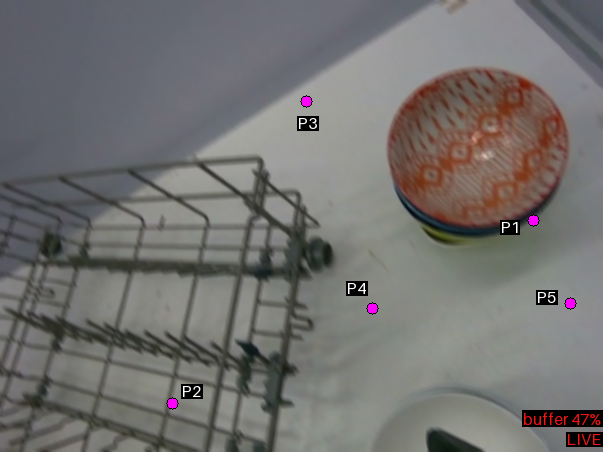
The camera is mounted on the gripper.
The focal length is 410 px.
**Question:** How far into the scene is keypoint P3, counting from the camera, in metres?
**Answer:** 0.443

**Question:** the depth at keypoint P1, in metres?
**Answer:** 0.356

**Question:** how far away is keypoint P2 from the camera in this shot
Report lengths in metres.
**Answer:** 0.438

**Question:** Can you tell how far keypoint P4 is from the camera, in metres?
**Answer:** 0.388

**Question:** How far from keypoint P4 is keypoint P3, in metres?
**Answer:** 0.226

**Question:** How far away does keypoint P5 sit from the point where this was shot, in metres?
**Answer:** 0.332

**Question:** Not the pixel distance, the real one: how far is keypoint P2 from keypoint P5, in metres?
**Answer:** 0.394

